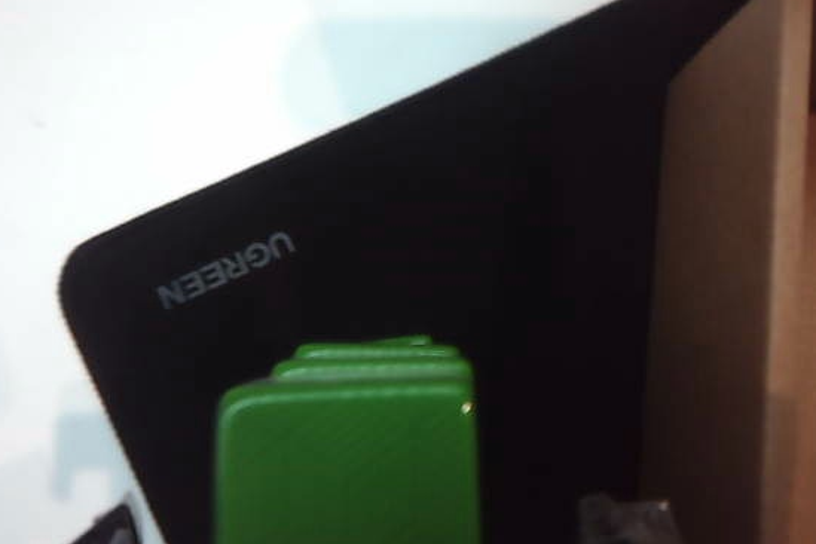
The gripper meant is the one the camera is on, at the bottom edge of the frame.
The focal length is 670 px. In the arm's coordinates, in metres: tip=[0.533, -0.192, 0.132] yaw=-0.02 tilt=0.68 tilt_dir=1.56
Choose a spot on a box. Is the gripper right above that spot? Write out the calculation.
Box: at (763, 428)
Going straight down, the gripper lands at: (355, 533)
Offset right in the image ≈ 0.067 m
Offset up in the image ≈ 0.014 m
Image right, in the arm's axes = (cos(yaw), sin(yaw)) = (cos(-0.02), sin(-0.02)) = (1.000, -0.020)
Image up, in the arm's axes = (-sin(yaw), cos(yaw)) = (0.020, 1.000)
Move = offset right * image right + offset up * image up = 0.067 * (1.000, -0.020) + 0.014 * (0.020, 1.000) = (0.067, 0.013) m
New position = tip + move = (0.533, -0.192) + (0.067, 0.013) = (0.600, -0.179) m
Distance to move = sqrt(0.067^2 + 0.013^2) = 0.068 m
Lined up (within 0.02 m)? 0.068 >= 0.02, so no
